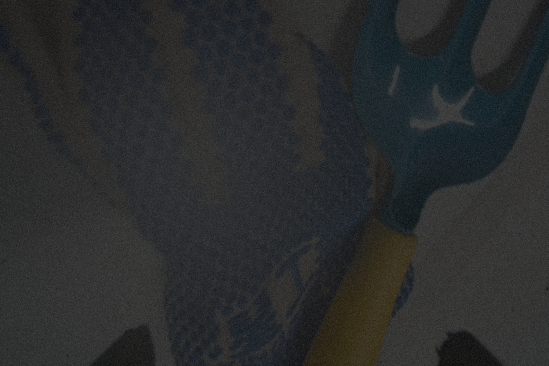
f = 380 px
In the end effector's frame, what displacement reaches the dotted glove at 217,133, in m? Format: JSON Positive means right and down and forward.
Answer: {"right_m": -0.020, "down_m": -0.049, "forward_m": 0.018}
